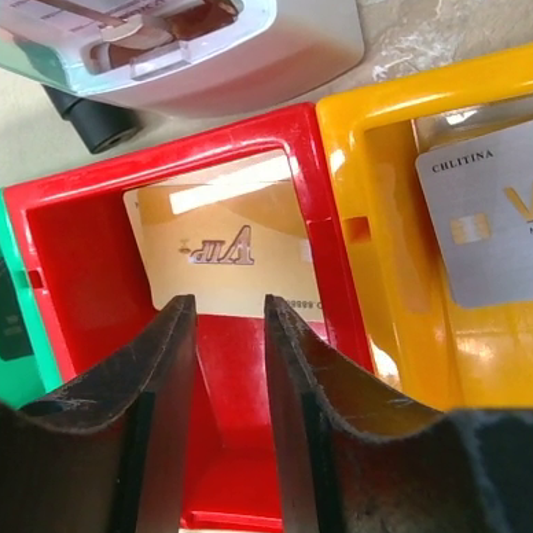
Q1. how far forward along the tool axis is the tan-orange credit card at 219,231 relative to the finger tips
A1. ~57 millimeters.

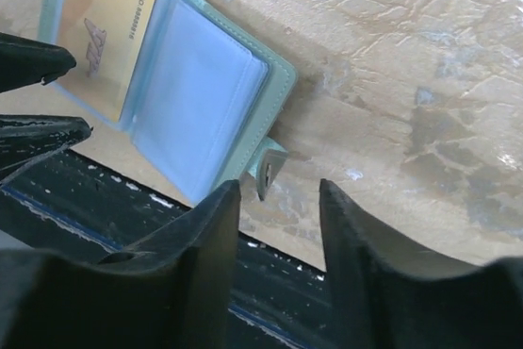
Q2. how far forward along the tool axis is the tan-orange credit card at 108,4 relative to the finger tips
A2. ~99 millimeters.

